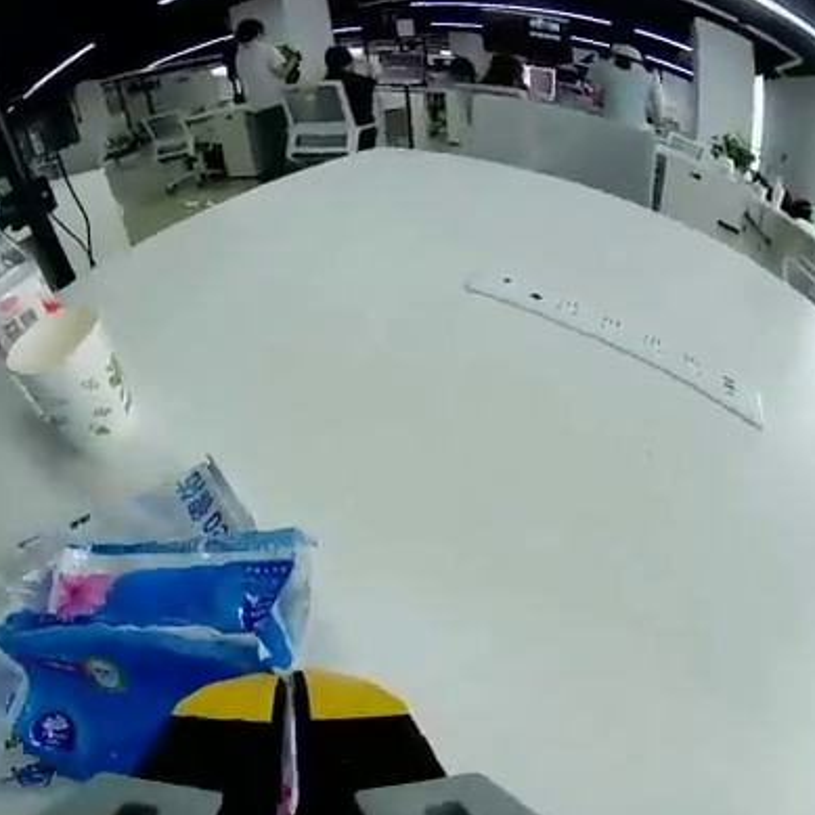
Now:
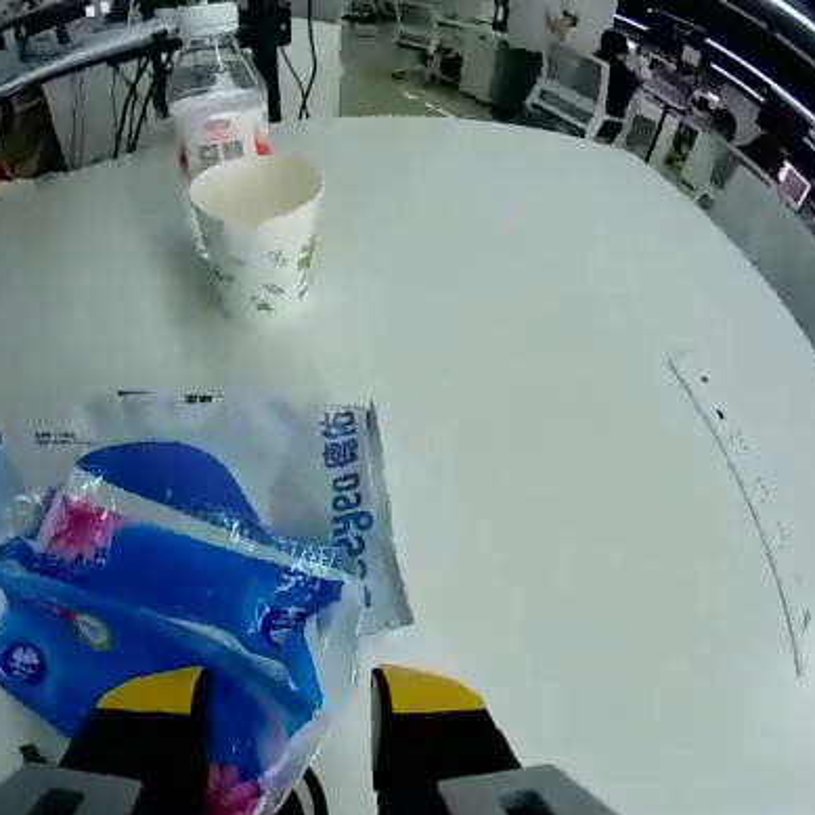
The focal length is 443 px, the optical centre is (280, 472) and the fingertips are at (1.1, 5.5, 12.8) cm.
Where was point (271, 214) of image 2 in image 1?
[69, 351]
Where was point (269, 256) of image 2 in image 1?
[83, 386]
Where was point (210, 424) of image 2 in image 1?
[98, 533]
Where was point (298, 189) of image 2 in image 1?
[85, 323]
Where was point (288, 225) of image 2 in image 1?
[86, 354]
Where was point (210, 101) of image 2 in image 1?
out of view
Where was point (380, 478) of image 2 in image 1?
[237, 505]
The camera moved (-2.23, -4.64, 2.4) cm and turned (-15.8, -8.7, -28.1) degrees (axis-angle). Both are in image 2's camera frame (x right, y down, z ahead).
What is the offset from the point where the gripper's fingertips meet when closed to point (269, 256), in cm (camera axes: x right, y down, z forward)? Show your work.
In image 1: (83, 386)
Lens distortion: significant, but it mostly cancels in the depth
Without the rotation = (83, 386) rotated by (15.8, 8.7, 28.1) degrees = (236, 184)
Shift in y = 184 - 256 = -72 px
Pixels from centre = 184 - 472 = -288 px
Depth = (focal length · move down - pixels from centre · move ahead) / shift = (443 · (-4.64) - (-288) · 2.4) / (-72) = (-2055.52 - (-691.2)) / (-72) = -1364.32 / (-72) = 18.9 cm
Right of the camera ≈ -0.5 cm
Down from the camera ≈ -10.0 cm
Offset = (right, down, depth) - fingertips = (-0.5, -10.0, 18.9) - (1.1, 5.5, 12.8) = (-1.6, -15.5, 6.1) cm
Is that point where the fingertips would close? no
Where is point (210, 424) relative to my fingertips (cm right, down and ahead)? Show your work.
In image 1: (98, 533)
Lens distortion: small
Without the rotation = (98, 533) rotated by (15.8, 8.7, 28.1) degrees = (189, 340)
Shift in y = 340 - 424 = -84 px
Pixels from centre = 340 - 472 = -132 px
Depth = (focal length · move down - pixels from centre · move ahead) / shift = (443 · (-4.64) - (-132) · 2.4) / (-84) = (-2055.52 - (-316.8)) / (-84) = -1738.72 / (-84) = 20.7 cm
Right of the camera = (x - centre x) · depth / focal length = (210 - 280) · 20.7 / 443 = -3.3 cm
Down from the camera = (y - centre y) · depth / focal length = (424 - 472) · 20.7 / 443 = -2.2 cm
Offset = (right, down, depth) - fingertips = (-3.3, -2.2, 20.7) - (1.1, 5.5, 12.8) = (-4.4, -7.7, 7.9) cm
Is that point where the fingertips would close? no
